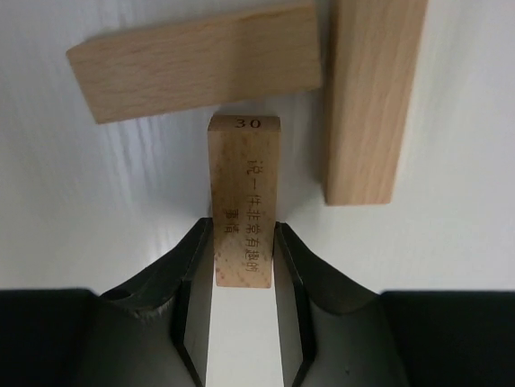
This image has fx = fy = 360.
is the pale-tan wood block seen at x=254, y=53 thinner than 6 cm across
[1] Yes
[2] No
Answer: 1
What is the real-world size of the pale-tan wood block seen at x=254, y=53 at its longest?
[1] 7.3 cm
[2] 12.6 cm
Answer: 1
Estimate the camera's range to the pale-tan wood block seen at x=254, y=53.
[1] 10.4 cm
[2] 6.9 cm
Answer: 1
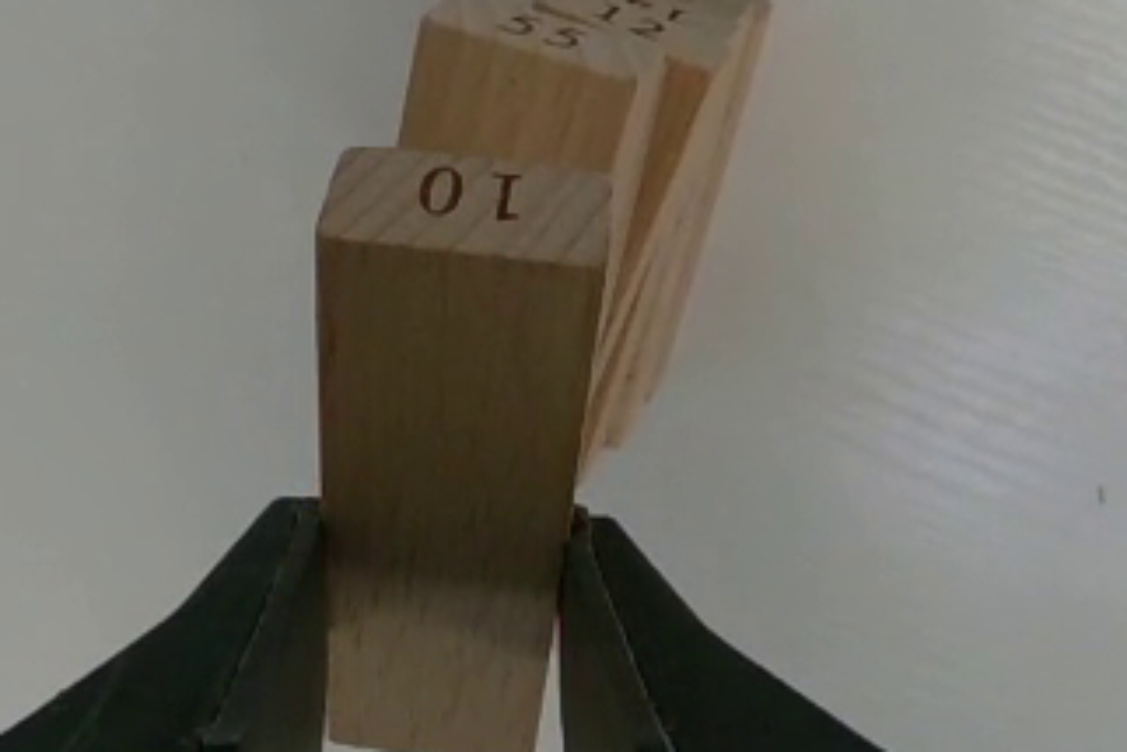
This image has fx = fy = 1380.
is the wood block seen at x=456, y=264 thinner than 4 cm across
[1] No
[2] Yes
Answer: 2
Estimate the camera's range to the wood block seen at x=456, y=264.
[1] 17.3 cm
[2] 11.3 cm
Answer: 2
